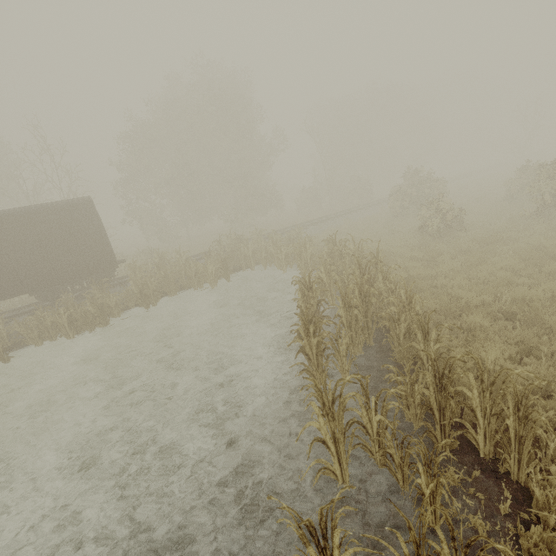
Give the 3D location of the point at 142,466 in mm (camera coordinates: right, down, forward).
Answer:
(-2591, 3607, 5332)

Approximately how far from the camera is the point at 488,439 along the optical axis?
4.00 metres

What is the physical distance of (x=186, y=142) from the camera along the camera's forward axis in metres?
25.9

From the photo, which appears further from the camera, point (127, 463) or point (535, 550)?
point (127, 463)

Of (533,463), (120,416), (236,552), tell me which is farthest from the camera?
(120,416)

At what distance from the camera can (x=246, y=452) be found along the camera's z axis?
201 inches

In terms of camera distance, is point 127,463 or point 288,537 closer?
point 288,537

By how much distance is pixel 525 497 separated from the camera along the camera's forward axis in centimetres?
357

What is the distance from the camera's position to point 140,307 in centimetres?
1405

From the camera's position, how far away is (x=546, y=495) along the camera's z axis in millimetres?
3537

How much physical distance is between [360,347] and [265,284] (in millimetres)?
7351

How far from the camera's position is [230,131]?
25.7 metres

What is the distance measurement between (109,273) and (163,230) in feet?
44.6

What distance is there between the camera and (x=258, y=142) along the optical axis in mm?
32656

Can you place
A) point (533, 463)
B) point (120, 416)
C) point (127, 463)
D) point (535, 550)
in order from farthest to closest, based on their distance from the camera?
point (120, 416), point (127, 463), point (533, 463), point (535, 550)

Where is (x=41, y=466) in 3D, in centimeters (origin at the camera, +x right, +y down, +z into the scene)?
(-500, 399, 587)

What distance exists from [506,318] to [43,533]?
10536 mm

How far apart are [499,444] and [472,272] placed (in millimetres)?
6864

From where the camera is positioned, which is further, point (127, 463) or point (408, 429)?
point (127, 463)

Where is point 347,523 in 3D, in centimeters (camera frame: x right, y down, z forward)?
(94, 330, 374)

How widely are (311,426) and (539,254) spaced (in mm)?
9702
